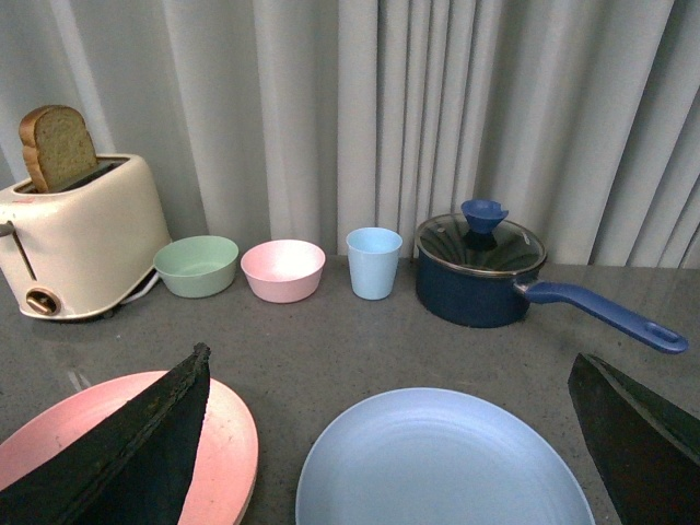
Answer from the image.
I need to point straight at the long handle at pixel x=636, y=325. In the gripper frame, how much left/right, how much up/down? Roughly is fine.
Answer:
Right: 263 mm and down: 184 mm
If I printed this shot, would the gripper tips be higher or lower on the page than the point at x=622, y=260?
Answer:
Lower
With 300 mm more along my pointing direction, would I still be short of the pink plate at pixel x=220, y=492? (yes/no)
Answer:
No
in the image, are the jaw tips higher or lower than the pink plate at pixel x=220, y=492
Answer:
Higher
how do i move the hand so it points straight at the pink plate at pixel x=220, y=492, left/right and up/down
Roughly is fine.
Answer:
Left: 112 mm and down: 257 mm
